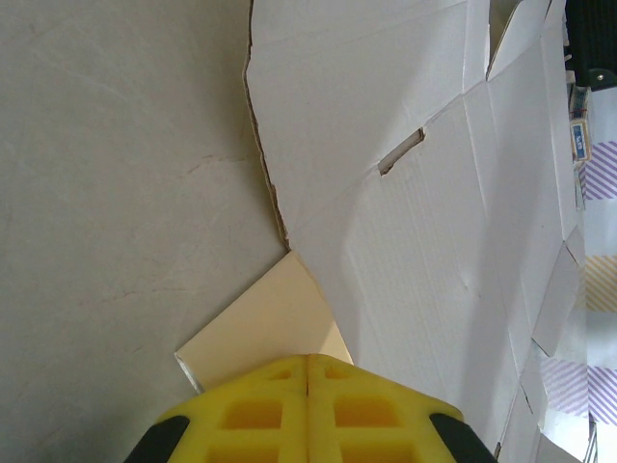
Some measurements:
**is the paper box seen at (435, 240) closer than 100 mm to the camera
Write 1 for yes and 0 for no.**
0

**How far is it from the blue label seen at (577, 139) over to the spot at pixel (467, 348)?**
379 mm

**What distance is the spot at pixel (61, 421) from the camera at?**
61 mm

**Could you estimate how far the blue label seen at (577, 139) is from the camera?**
441 mm

